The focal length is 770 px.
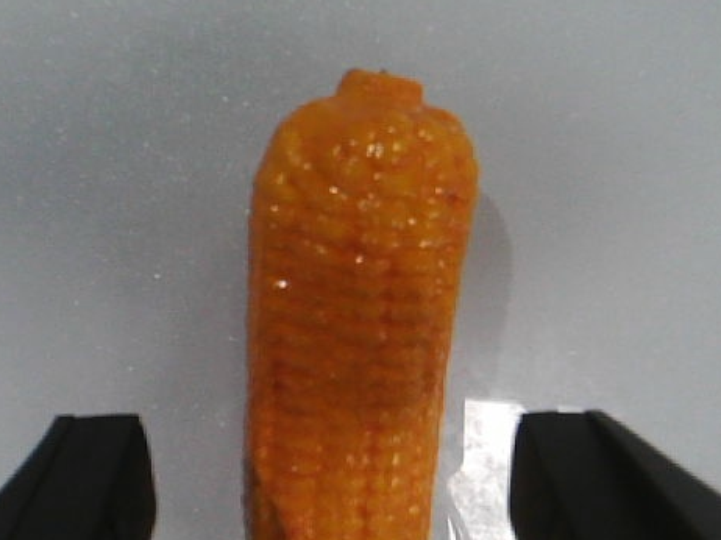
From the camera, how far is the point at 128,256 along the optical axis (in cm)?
18.7

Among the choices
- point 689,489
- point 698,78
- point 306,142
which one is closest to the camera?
point 689,489

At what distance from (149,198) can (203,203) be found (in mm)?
14

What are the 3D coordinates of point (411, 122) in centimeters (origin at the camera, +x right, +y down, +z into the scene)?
(0.9, -2.7, 14.1)

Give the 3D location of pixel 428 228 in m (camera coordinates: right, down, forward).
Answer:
(0.012, -0.008, 0.140)

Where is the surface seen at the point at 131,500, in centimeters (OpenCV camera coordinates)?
(-3.0, 3.1, 10.1)

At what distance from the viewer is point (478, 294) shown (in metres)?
0.186

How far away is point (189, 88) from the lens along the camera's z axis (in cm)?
18.2

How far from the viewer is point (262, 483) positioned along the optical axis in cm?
15.0

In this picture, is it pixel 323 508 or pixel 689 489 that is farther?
pixel 323 508

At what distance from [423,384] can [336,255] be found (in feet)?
0.101

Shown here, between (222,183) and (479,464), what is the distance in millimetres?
93

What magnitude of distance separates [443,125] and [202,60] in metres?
0.069

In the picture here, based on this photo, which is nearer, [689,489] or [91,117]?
[689,489]

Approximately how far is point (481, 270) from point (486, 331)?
0.58 inches

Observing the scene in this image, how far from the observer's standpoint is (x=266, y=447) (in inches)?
5.85

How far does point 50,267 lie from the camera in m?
0.188

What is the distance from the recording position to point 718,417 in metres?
0.188

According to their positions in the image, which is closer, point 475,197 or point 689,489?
point 689,489

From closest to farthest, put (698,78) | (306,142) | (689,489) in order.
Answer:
(689,489) → (306,142) → (698,78)

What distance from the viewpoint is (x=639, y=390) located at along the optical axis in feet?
0.616

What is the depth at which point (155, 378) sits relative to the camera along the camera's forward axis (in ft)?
0.625

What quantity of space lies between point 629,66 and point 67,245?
0.139 metres
